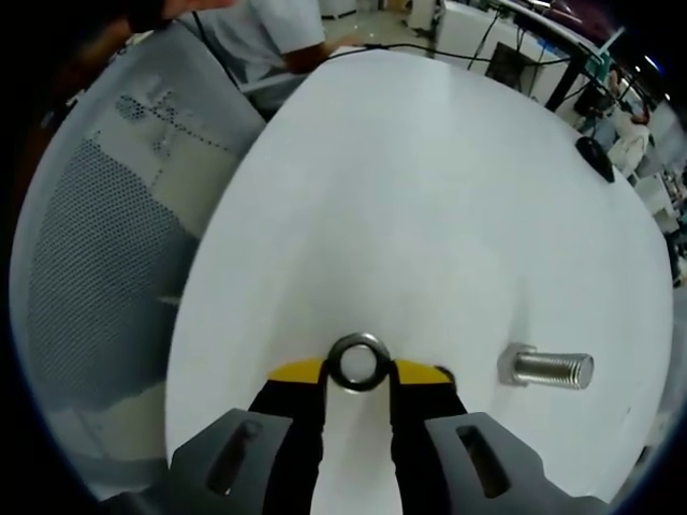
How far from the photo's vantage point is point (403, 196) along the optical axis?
0.152 metres

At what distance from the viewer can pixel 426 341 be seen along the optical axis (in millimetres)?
123

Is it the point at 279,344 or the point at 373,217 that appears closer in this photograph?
the point at 279,344

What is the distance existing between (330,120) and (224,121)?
0.327 ft

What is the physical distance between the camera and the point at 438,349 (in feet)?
0.399

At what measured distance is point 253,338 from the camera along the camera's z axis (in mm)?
127

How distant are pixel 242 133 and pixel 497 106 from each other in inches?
11.87

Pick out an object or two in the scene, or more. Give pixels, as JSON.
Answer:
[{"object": "silvery metal ring washer", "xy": [356, 362]}]

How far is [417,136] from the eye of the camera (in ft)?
0.560

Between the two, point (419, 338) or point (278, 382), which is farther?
point (419, 338)

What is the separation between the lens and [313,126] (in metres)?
0.178

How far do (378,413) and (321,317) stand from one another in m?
0.068

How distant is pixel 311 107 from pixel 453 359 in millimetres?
246

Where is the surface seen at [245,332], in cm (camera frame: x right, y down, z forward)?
(-6.7, 4.4, 12.8)

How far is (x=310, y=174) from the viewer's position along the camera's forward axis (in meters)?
0.160

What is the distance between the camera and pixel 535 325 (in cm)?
12.1

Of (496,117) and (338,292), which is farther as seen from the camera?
(496,117)

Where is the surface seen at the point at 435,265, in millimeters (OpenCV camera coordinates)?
(53, 2, 137)
